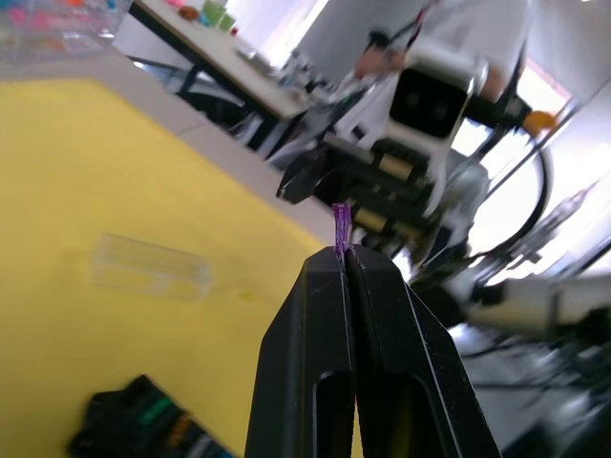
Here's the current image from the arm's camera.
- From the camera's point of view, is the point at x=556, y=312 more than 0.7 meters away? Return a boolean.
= False
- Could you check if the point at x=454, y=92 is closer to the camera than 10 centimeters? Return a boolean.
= False
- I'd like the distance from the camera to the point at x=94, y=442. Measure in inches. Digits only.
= 7.4
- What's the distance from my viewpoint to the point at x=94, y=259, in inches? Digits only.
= 11.4
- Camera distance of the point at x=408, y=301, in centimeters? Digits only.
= 6.9
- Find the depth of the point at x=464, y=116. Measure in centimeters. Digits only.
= 22.3
